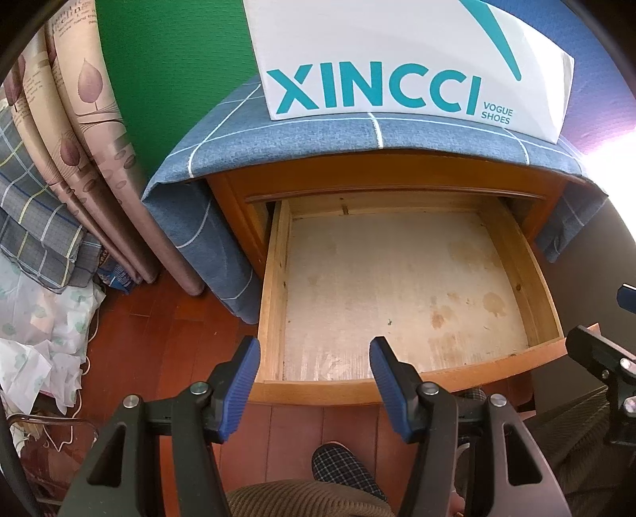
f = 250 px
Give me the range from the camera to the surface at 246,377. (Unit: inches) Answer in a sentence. The distance from the camera to the surface at 246,377 is 3.5 inches.
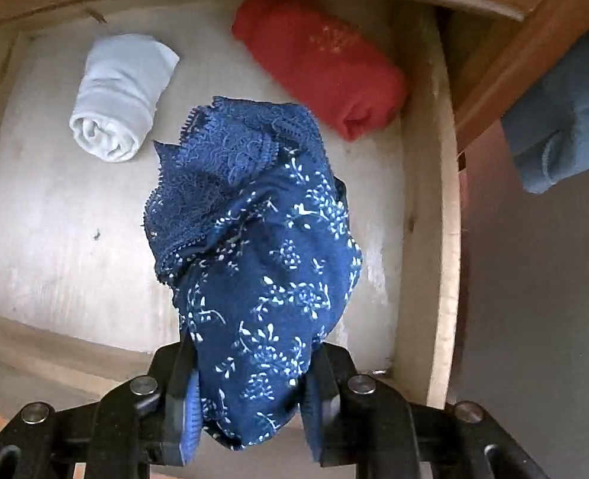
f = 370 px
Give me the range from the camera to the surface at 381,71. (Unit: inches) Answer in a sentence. The distance from the camera to the surface at 381,71 is 7.5 inches.
